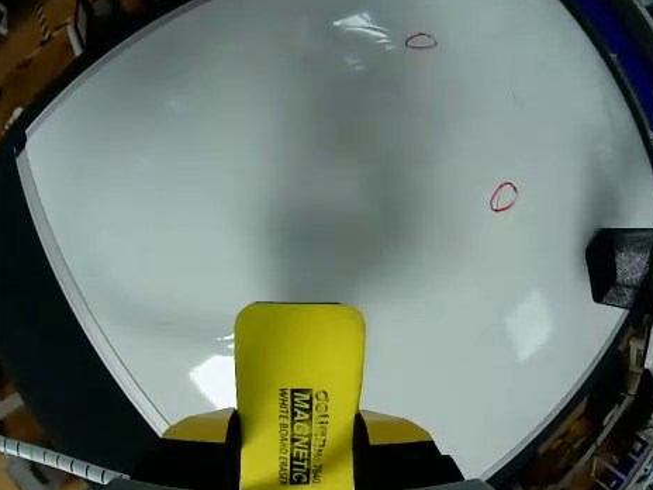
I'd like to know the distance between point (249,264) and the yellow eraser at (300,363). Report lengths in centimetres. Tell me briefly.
The actual distance between point (249,264) and the yellow eraser at (300,363) is close to 10.9 cm.
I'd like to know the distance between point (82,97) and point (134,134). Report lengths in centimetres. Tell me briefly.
The actual distance between point (82,97) and point (134,134) is close to 8.9 cm.
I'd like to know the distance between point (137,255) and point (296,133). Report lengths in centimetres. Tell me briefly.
The actual distance between point (137,255) and point (296,133) is close to 14.5 cm.
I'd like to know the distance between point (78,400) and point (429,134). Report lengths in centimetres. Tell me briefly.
The actual distance between point (78,400) and point (429,134) is close to 38.2 cm.
